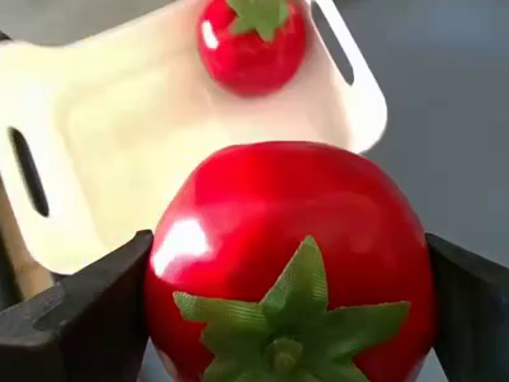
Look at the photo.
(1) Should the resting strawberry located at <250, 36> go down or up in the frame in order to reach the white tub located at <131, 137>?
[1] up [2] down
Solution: 2
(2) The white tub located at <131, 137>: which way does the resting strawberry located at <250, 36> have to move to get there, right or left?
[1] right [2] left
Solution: 2
